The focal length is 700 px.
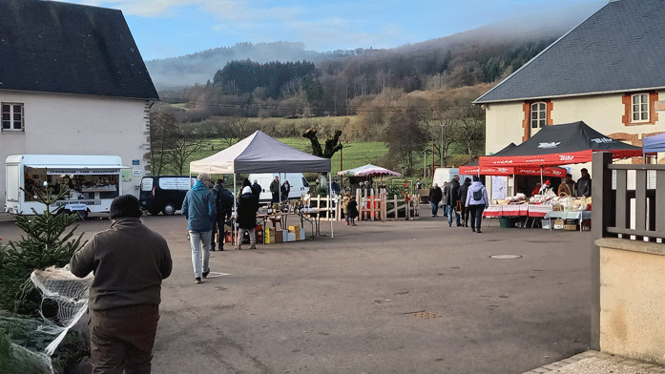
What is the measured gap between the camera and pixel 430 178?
5312cm

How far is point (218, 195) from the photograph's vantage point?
53.0ft

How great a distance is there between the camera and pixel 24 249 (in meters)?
7.20

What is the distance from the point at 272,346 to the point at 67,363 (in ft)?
6.54

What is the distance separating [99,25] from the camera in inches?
1525

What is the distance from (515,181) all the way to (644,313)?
24828 mm

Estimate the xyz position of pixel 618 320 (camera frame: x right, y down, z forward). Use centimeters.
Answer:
(271, 126, 661)

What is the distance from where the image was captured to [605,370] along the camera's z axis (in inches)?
244

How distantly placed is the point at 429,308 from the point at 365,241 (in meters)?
9.01

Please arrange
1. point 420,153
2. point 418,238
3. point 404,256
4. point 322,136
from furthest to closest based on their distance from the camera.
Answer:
point 322,136 > point 420,153 > point 418,238 > point 404,256

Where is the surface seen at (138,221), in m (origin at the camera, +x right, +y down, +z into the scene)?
(-1.41, 0.25, 5.12)

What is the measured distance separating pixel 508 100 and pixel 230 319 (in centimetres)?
2570

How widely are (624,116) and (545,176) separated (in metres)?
3.99

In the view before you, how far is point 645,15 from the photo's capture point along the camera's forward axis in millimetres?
31265

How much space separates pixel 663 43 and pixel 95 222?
24.2 m

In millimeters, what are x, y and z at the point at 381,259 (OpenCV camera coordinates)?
(987, 1477, 14148)

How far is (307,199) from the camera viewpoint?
81.8ft

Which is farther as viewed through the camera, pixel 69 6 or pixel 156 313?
pixel 69 6

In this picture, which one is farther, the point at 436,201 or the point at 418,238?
the point at 436,201

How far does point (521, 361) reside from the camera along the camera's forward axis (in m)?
6.66

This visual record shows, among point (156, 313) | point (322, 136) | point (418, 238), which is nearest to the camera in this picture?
point (156, 313)

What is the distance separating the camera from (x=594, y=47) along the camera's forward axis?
31.4 metres

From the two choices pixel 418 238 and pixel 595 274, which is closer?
pixel 595 274
